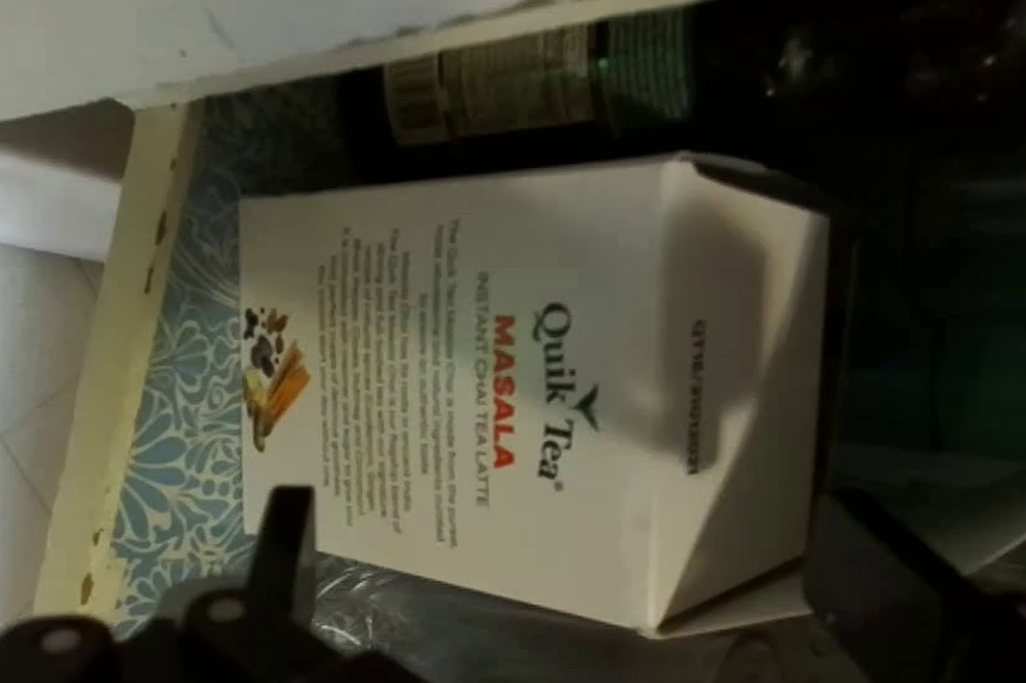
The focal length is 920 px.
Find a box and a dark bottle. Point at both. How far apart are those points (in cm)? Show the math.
Box: pixel (439, 382), depth ≈ 21.1 cm
Dark bottle: pixel (542, 82), depth ≈ 23.1 cm
Gap in the image plane ≈ 8.1 cm
Depth gap = 23.1 − 21.1 = 2.0 cm
Total distance = √(gap in the image plane² + depth gap²) = √(8.1² + 2.0²) = 8.3 cm
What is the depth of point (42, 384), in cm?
61.0
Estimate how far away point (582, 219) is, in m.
0.18
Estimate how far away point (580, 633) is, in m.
0.24
